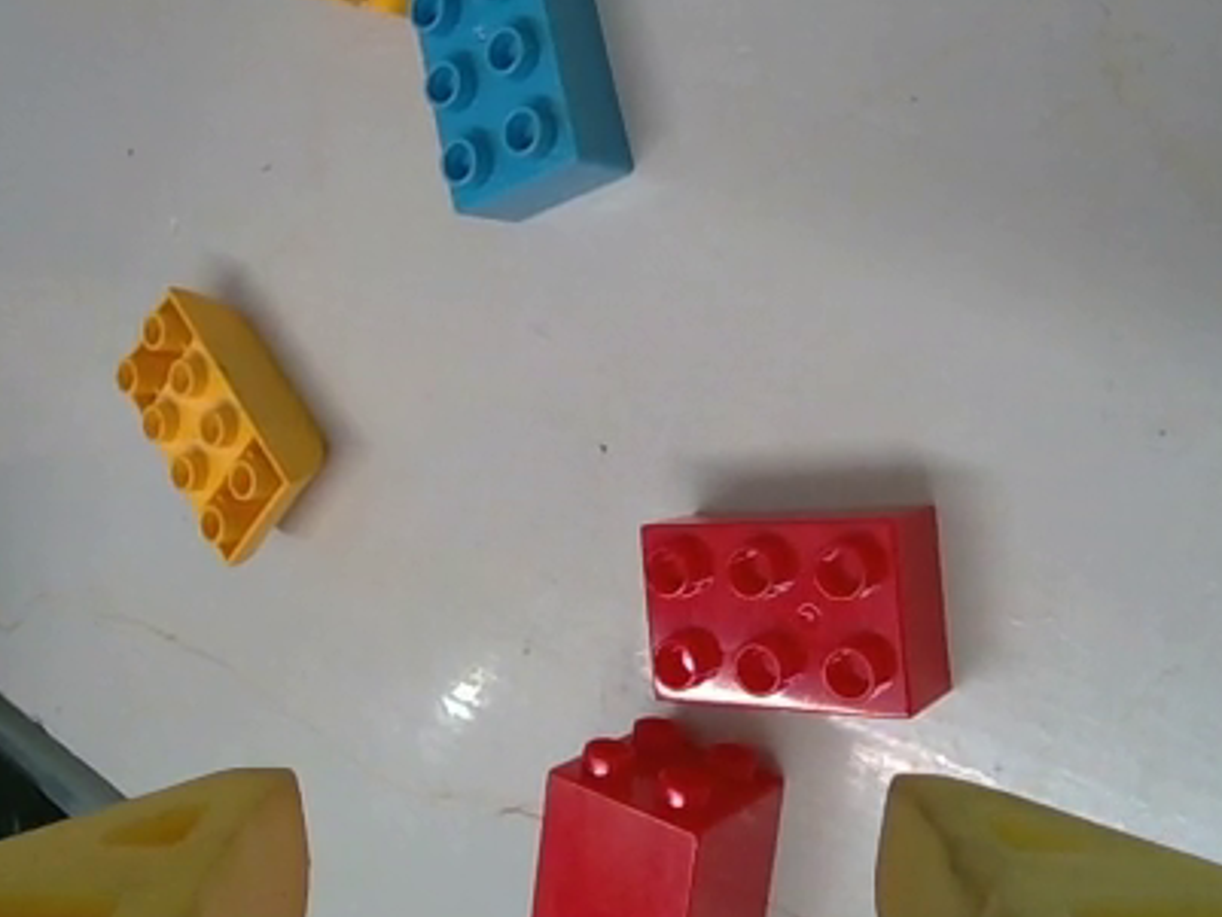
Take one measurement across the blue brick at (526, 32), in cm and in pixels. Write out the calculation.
Actual size ≈ 3.5 cm
Opposite edges: (425, 56), (595, 17)
Apparent size = √((595 - 425)² + (56 - 17)²) = 174 px
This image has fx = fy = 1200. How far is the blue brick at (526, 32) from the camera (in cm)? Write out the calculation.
Distance from the camera = focal length × actual size / apparent size = 1200 × 3.5 / 174 = 24.1 cm
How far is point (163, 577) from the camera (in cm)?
33.1
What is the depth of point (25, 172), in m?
0.37
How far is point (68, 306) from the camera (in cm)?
35.5
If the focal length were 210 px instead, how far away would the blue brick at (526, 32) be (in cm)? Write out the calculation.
Distance from the camera = focal length × actual size / apparent size = 210 × 3.5 / 174 = 4.2 cm
